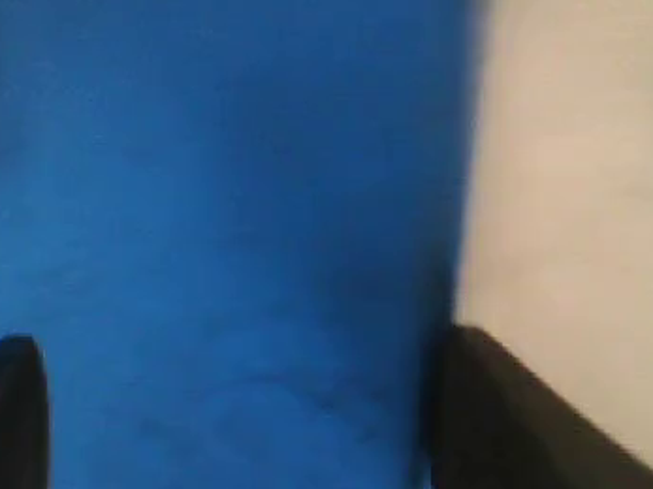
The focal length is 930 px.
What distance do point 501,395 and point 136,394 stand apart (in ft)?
0.200

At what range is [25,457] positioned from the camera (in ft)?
0.340

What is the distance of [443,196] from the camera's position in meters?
0.125

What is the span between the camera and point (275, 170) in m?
0.130

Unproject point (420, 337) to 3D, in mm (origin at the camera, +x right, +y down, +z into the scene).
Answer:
(12, 12, 127)

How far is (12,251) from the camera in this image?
148mm

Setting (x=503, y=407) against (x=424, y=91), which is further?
(x=424, y=91)

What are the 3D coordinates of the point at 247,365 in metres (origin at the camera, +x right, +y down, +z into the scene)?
(-0.011, 0.017, 0.133)

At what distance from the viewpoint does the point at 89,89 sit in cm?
14.0

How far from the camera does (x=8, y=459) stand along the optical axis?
0.319ft

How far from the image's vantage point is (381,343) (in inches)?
5.02

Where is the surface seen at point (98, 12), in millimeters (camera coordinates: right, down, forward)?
(-35, -36, 138)

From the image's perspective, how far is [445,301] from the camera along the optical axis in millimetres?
127

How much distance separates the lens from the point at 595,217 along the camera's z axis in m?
0.125

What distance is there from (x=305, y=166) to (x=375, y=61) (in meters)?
0.017

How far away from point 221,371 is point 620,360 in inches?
2.09

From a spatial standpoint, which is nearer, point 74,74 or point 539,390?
point 539,390

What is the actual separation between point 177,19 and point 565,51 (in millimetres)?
55

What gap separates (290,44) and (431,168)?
1.02 inches

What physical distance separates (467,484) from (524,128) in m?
0.051

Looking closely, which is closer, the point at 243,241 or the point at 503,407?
the point at 503,407
